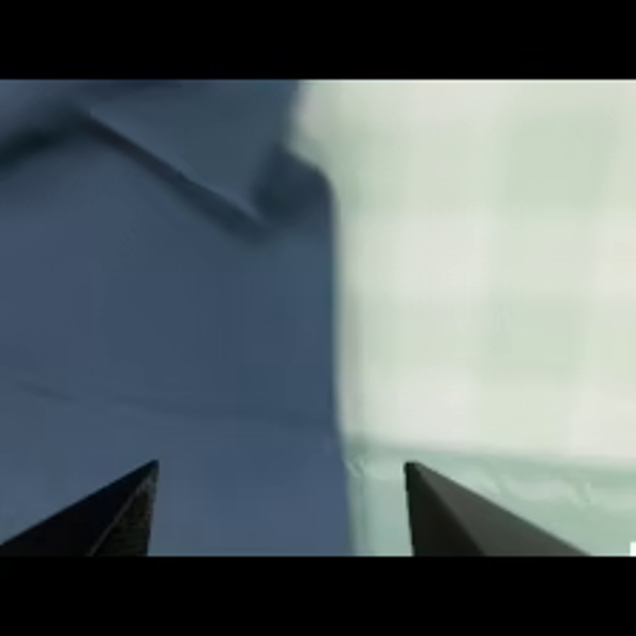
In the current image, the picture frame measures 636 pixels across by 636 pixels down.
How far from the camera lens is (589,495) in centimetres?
31.7

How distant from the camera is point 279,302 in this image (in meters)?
0.332

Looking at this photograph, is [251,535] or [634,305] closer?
[634,305]

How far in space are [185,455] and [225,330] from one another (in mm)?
90

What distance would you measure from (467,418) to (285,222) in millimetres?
134

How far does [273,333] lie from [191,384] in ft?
0.207

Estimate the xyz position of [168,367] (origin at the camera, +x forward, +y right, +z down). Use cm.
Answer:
(37.3, -6.1, 0.8)

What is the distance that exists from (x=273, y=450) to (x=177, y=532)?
0.323 feet

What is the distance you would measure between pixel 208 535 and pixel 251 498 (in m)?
0.045

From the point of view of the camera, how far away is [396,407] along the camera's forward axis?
33.8 cm

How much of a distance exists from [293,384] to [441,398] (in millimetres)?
77

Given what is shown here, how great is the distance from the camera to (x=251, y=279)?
33.3 centimetres

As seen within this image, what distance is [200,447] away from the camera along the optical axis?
386 millimetres

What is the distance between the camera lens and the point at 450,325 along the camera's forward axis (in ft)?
1.025

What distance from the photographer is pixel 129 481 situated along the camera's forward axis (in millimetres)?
176

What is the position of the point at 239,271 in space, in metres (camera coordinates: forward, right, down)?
(0.333, -0.019, -0.042)

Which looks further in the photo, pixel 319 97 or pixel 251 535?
pixel 251 535

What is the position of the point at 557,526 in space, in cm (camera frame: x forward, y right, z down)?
(32.9, 14.2, 8.7)

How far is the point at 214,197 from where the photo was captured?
12.68 inches

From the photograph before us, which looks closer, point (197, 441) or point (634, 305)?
point (634, 305)

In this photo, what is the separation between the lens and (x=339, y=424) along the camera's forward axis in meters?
0.352
